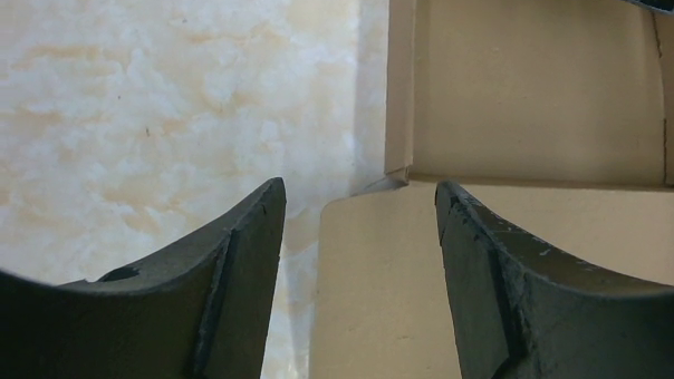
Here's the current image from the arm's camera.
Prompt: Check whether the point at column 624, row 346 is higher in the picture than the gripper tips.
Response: no

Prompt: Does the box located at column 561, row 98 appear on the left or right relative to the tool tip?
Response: right

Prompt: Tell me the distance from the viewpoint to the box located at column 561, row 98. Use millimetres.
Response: 379 mm

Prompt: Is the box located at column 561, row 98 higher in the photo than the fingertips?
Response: yes

